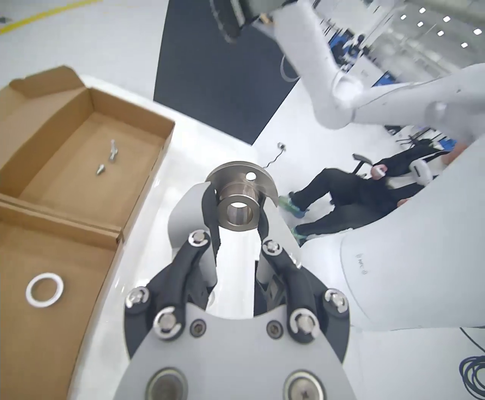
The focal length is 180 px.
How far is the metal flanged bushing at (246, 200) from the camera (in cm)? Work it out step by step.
Physical size ≈ 4.8 cm
Opposite edges: (234, 161), (254, 227)
Apparent size = √((254 - 234)² + (227 - 161)²) = 69 px
Depth = focal length × physical size / apparent size = 180 × 4.8 / 69 = 12.5 cm
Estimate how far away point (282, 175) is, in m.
1.916
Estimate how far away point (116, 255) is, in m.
0.289
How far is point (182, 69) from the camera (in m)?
0.983
